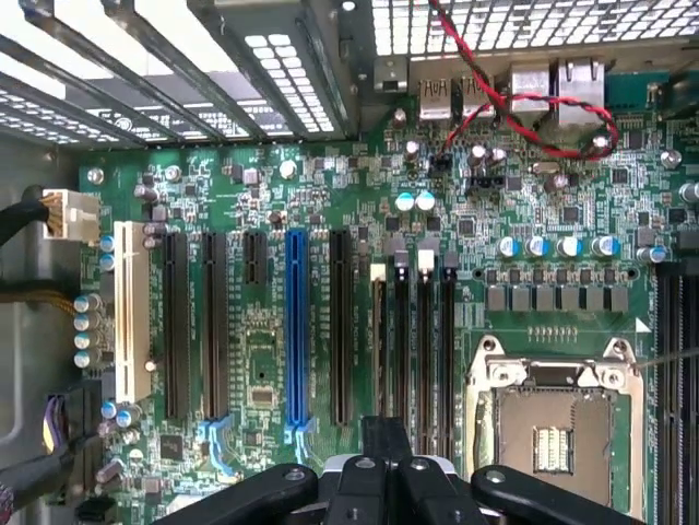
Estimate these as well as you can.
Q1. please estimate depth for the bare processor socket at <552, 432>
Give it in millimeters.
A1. 194 mm or so.

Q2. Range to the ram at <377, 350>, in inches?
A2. Estimated at 7.3 in.

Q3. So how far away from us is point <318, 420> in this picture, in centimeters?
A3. I'd say 20.7 cm.

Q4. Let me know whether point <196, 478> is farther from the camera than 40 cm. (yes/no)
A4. No

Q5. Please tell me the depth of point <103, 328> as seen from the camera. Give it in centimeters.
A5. That's 21.7 cm.

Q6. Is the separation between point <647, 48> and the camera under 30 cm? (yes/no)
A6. Yes

